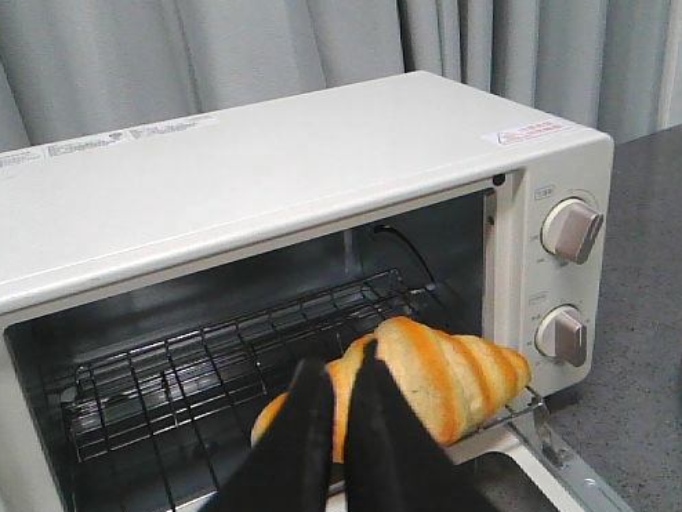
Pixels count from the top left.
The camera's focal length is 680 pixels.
Can you tell me which is farther away, the spot at (649,316) or the spot at (645,178)?
spot at (645,178)

Can you tell me which is farther away, the spot at (613,21) or the spot at (550,178)?
spot at (613,21)

Can you tell me which is farther away, the spot at (303,395) or the spot at (15,22)?
spot at (15,22)

What is the depth value of the spot at (205,232) (centimeters)? Number only.
31.1

Tell me the distance between the spot at (645,178) and the spot at (205,232). (Unit: centimeters) Number only.
63.6

In three-dimensional space, how far apart are the spot at (303,395) and the spot at (613,21) (centimeters)? Number only.
89.2

